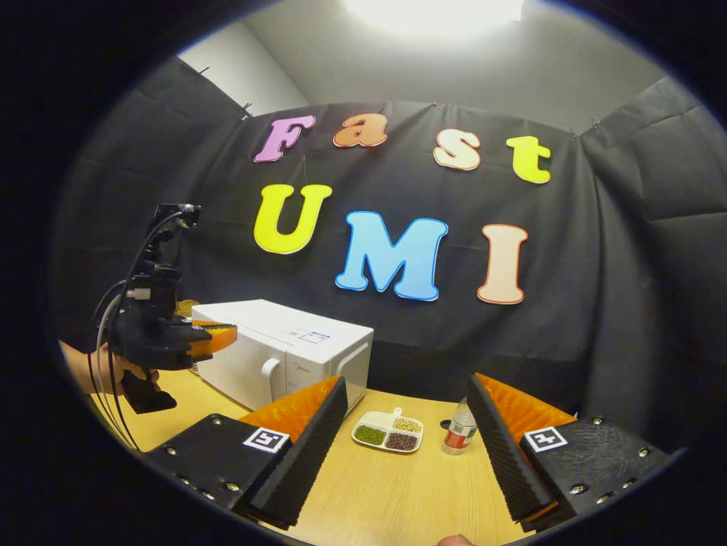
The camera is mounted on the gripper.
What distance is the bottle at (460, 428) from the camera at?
13.4 in.
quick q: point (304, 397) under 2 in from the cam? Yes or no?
No.
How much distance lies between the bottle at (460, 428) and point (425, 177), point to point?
32.6 in.
